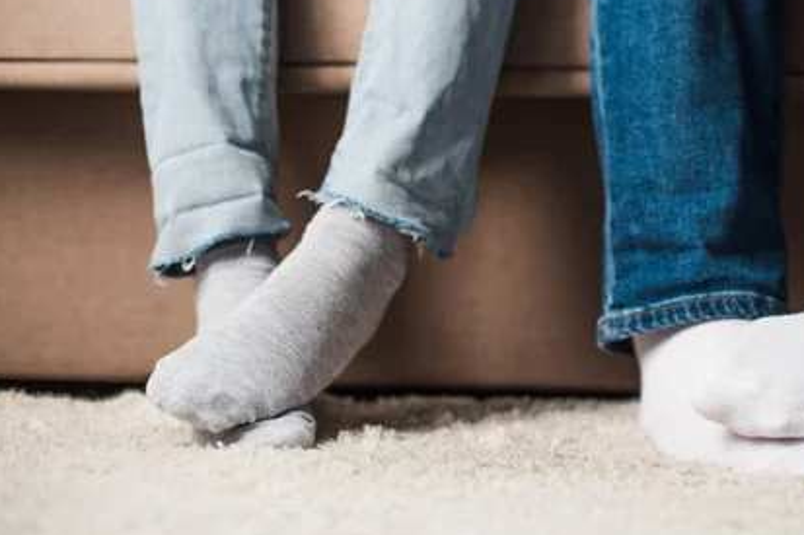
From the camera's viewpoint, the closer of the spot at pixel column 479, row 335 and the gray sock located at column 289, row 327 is the gray sock located at column 289, row 327.
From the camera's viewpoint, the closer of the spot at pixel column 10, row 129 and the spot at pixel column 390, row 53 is the spot at pixel column 390, row 53.
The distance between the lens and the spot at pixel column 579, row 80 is 1.37 m.
